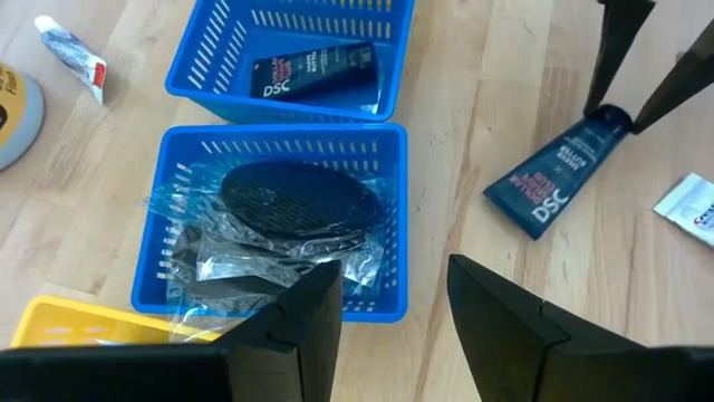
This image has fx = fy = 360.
In image terms, which way, left or right, should the gripper shift to go from the toothpaste tube seen at [85, 63] over to the dark tube seen at [533, 191]? Answer: right
Gust hitting the toothpaste tube seen at [85, 63] on its outward-facing side: would it move left or right in the photo? Answer: right
Ignoring the half of the frame that the dark tube seen at [533, 191] is in, which half remains to look at, left or right? Answer: left
